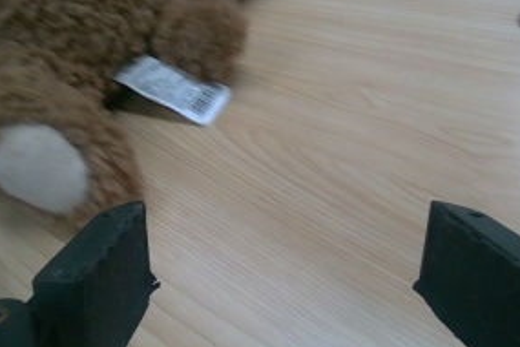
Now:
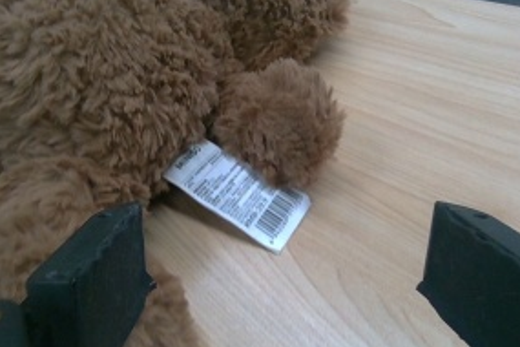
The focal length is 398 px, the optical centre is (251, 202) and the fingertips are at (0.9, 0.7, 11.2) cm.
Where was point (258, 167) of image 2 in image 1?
[187, 67]
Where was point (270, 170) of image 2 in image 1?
[196, 66]
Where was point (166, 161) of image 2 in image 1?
[114, 63]
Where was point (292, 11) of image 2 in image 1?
out of view
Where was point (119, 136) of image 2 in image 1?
[75, 33]
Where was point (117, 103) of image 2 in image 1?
[72, 8]
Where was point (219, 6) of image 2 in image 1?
out of view
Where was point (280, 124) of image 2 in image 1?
[199, 26]
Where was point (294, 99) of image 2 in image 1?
[207, 4]
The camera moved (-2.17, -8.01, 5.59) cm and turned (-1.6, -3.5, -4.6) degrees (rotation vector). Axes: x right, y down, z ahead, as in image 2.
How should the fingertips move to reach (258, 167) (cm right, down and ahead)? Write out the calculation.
Match in image 1: (187, 67)
Lens distortion: small
Without the rotation = (187, 67) rotated by (1.6, 3.5, 4.6) degrees = (223, 52)
Shift in y = 52 - 167 = -115 px
Pixels from centre = 52 - 202 = -150 px
Depth = (focal length · move down - pixels from centre · move ahead) / shift = (398 · (-8.01) - (-150) · 5.59) / (-115) = (-3187.98 - (-838.5)) / (-115) = -2349.48 / (-115) = 20.4 cm
Right of the camera = (x - centre x) · depth / focal length = (258 - 251) · 20.4 / 398 = 0.4 cm
Down from the camera = (y - centre y) · depth / focal length = (167 - 202) · 20.4 / 398 = -1.8 cm
Offset = (right, down, depth) - fingertips = (0.4, -1.8, 20.4) - (0.9, 0.7, 11.2) = (-0.5, -2.5, 9.2) cm
Between the fingers? no
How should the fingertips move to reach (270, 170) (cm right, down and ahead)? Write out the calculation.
Match in image 1: (196, 66)
Lens distortion: small
Without the rotation = (196, 66) rotated by (1.6, 3.5, 4.6) degrees = (232, 51)
Shift in y = 51 - 170 = -119 px
Pixels from centre = 51 - 202 = -151 px
Depth = (focal length · move down - pixels from centre · move ahead) / shift = (398 · (-8.01) - (-151) · 5.59) / (-119) = (-3187.98 - (-844.09)) / (-119) = -2343.89 / (-119) = 19.7 cm
Right of the camera = (x - centre x) · depth / focal length = (270 - 251) · 19.7 / 398 = 0.9 cm
Down from the camera = (y - centre y) · depth / focal length = (170 - 202) · 19.7 / 398 = -1.6 cm
Offset = (right, down, depth) - fingertips = (0.9, -1.6, 19.7) - (0.9, 0.7, 11.2) = (0.0, -2.3, 8.5) cm
Between the fingers? no
